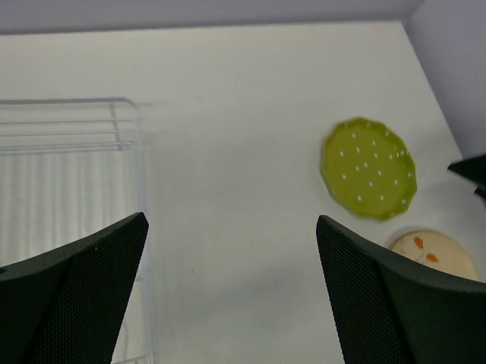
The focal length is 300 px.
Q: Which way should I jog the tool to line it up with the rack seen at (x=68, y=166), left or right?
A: Left
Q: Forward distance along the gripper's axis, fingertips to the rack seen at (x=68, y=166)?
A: Roughly 20.3cm
